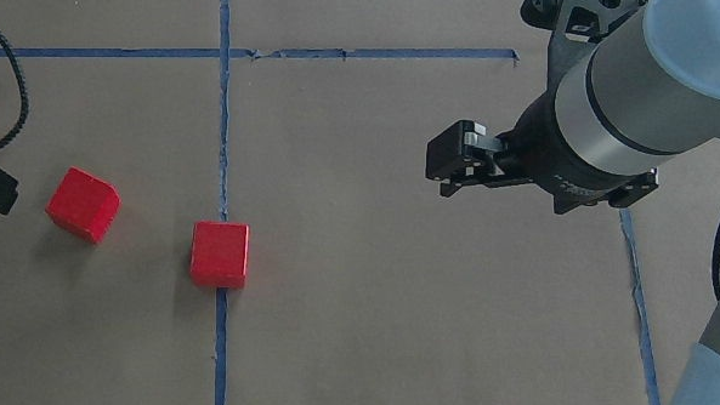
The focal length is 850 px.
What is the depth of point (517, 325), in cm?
79.8
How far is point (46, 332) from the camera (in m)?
0.793
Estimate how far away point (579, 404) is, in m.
0.775
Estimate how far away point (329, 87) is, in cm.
88.6
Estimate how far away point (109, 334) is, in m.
0.792
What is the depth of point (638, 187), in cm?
58.2
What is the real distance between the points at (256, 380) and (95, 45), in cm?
38.4
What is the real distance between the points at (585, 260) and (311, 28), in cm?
36.1
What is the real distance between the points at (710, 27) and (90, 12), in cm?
66.6
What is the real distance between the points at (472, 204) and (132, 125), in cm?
35.0
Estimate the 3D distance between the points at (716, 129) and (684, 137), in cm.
2.1
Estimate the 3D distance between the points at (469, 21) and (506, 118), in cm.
11.6
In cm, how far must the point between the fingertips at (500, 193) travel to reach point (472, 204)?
17.4
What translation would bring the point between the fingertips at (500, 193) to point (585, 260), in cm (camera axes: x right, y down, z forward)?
12.8, 7.1, 15.1
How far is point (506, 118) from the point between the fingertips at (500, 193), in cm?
22.4
